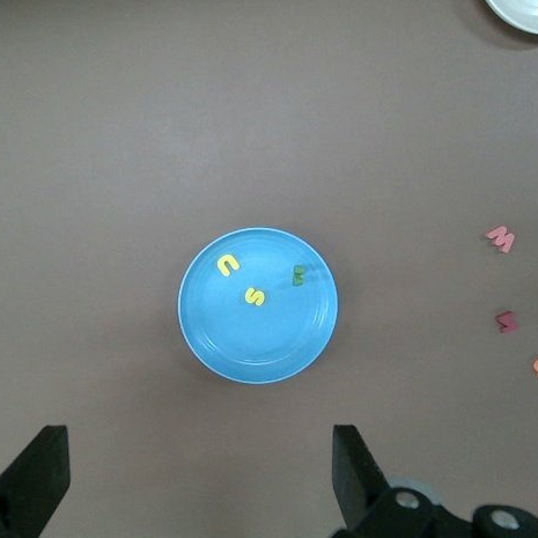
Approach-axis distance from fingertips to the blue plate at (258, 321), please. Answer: 16.1 in
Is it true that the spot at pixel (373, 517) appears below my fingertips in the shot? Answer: Yes
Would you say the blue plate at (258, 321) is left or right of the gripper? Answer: Right
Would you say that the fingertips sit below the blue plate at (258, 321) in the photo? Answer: Yes
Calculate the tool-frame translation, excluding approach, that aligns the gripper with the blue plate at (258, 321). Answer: Right by 1.8 in, down by 1.8 in
